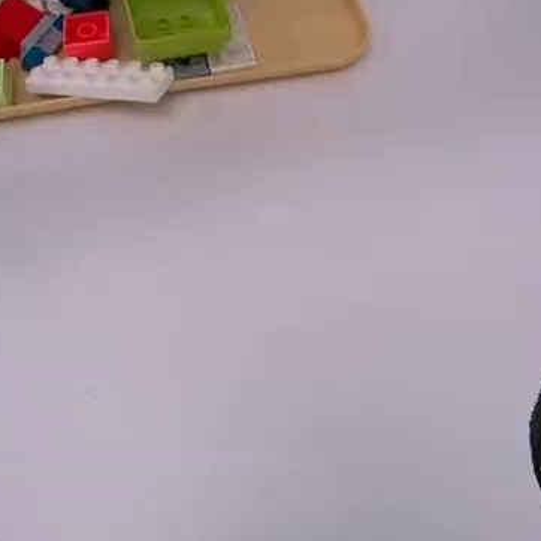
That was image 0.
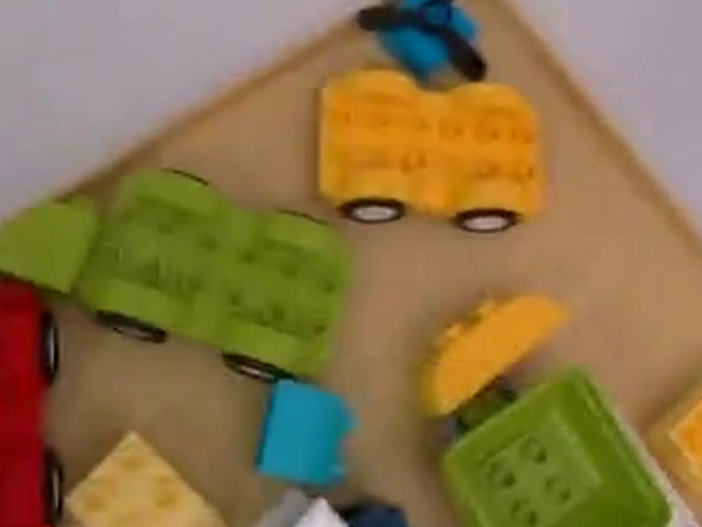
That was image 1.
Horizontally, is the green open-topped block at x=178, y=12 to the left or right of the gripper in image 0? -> Left
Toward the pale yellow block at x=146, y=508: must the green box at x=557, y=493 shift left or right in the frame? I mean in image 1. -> Left
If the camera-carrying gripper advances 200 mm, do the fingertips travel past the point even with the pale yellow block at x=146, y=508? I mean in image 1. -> Yes
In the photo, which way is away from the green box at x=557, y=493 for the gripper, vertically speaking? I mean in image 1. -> Up
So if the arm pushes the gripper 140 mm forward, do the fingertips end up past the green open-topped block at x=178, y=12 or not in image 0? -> No
